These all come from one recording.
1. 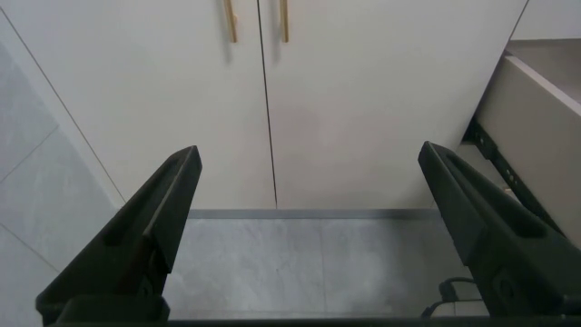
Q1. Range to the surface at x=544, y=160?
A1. ~0.448 m.

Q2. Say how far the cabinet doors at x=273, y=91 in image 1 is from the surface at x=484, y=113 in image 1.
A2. ~0.427 m.

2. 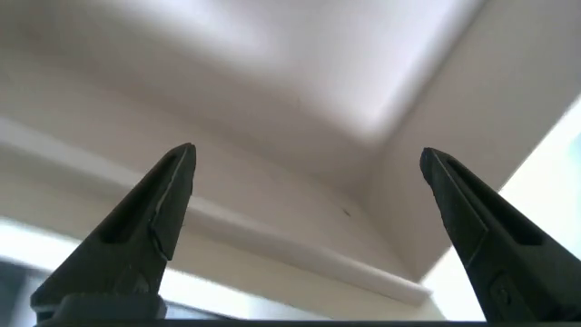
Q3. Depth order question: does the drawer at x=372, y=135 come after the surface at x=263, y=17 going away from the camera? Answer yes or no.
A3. Yes.

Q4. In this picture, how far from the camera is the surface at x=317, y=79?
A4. ~0.284 m.

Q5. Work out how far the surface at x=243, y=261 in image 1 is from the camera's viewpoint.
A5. ~0.780 m.

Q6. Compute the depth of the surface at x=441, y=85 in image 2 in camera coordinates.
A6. ~0.268 m.

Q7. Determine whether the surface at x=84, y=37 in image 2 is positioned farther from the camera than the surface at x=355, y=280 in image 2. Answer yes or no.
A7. Yes.

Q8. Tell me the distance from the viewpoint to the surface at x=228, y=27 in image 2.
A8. ~0.255 m.

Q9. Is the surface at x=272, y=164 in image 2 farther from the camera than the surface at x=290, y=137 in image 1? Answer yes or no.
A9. No.

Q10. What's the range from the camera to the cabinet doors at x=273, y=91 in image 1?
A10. ~0.547 m.

